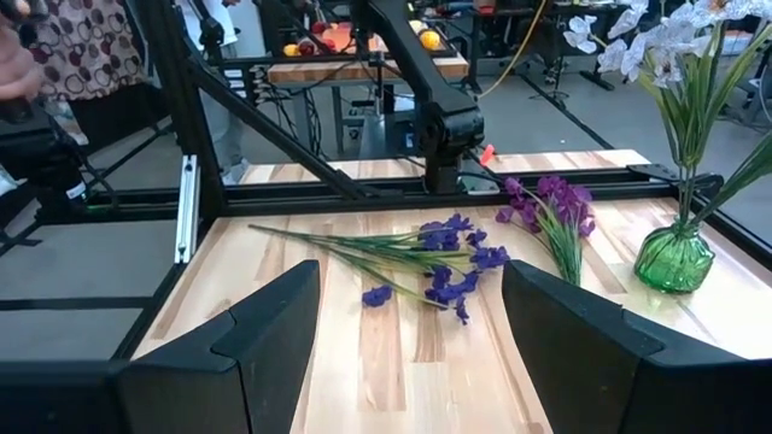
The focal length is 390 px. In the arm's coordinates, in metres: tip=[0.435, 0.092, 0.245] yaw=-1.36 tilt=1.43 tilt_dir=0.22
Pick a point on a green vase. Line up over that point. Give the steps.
Green vase: pixel (673, 261)
Spot straight below the gripper: below the image
Offset right in the image ≈ 0.300 m
Offset up in the image ≈ 0.265 m
Image right, in the arm's axes = (cos(yaw), sin(yaw)) = (cos(-1.36), sin(-1.36)) = (0.209, -0.978)
Image up, in the arm's axes = (-sin(yaw), cos(yaw)) = (0.978, 0.209)
Move = offset right × image right + offset up × image up = 0.300 × (0.209, -0.978) + 0.265 × (0.978, 0.209) = (0.322, -0.238) m
Target = tip + move = (0.435, 0.092) + (0.322, -0.238) = (0.757, -0.146) m
Distance to move = √(0.322² + (-0.238)²) = 0.400 m
Lined up before the move (within 0.02 m)? 0.400 ≥ 0.02, so no
